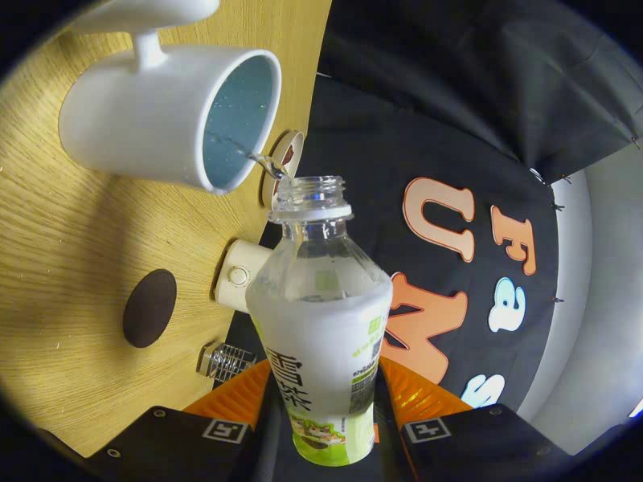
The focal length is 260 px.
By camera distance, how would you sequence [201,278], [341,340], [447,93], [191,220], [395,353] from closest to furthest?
[341,340] < [191,220] < [201,278] < [395,353] < [447,93]

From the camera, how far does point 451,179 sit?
858mm

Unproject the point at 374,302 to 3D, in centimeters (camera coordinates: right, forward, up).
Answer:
(1.8, 8.3, -2.3)

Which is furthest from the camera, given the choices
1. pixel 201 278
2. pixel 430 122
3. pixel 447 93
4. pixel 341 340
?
pixel 430 122

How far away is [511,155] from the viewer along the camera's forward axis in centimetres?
97.2

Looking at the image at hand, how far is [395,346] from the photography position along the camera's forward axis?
63.2 cm

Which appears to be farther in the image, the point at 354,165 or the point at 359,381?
the point at 354,165

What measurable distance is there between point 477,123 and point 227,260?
111.2cm

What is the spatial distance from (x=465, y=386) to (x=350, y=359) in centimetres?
89.1

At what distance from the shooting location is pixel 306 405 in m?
0.098

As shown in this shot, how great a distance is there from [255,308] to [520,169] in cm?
148.0

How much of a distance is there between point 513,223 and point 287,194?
1153 millimetres

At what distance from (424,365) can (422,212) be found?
53.4 cm

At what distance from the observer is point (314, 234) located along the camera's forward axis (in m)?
0.092

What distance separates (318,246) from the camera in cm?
9.3

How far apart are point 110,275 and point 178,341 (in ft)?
0.724

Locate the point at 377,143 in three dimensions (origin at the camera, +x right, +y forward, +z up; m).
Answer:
(0.188, 0.831, 0.384)

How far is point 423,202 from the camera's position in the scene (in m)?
0.798

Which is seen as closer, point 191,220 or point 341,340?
point 341,340

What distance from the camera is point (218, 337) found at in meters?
0.514

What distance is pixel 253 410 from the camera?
8.3 centimetres

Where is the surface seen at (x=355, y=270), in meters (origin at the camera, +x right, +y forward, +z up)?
(0.012, 0.090, -0.012)

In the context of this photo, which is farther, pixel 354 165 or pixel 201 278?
pixel 354 165
